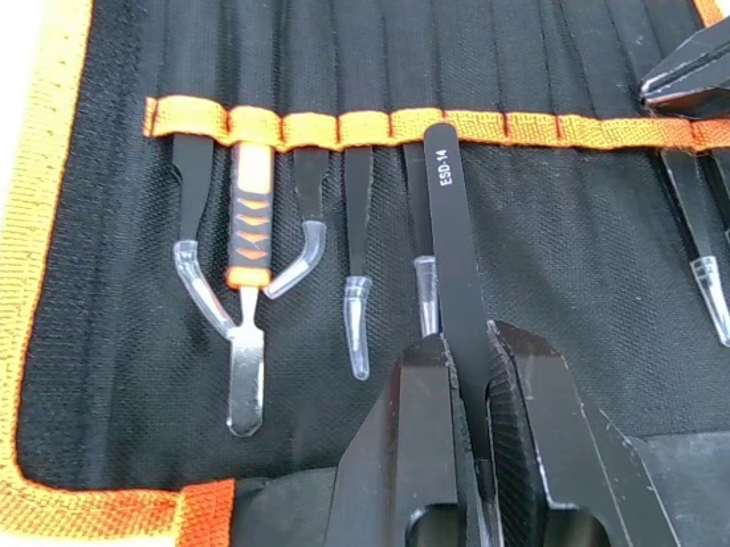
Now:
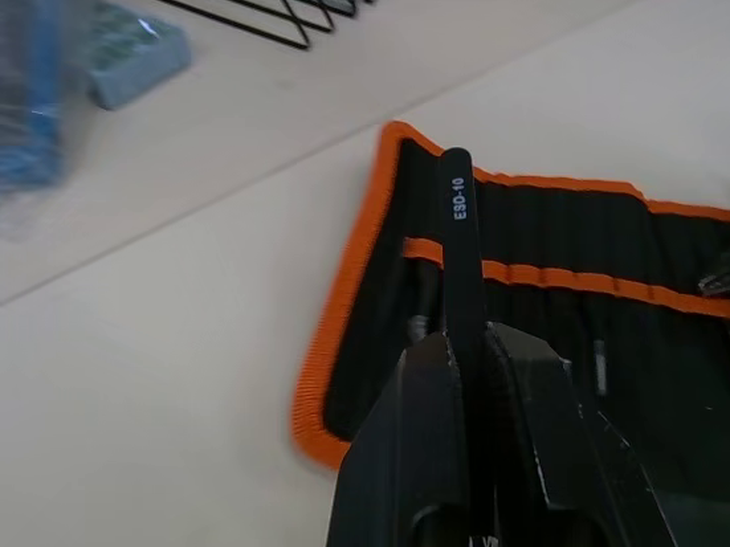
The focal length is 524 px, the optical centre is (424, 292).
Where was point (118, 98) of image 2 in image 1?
out of view
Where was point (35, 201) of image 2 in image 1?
out of view
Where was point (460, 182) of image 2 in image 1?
moved
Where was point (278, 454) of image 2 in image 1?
out of view
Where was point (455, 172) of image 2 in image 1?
moved
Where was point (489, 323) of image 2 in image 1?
on the gripper
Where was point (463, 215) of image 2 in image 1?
moved
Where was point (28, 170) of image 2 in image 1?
out of view
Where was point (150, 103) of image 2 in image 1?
out of view
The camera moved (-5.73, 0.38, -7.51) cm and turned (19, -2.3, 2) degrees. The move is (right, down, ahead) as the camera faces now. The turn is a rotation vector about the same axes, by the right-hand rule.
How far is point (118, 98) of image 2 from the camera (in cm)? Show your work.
Match in image 1: out of view, so can't triangulate
Depth by eye ≈ 29.0 cm
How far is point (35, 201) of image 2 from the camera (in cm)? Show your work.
Match in image 1: out of view, so can't triangulate
Depth by eye ≈ 24.4 cm
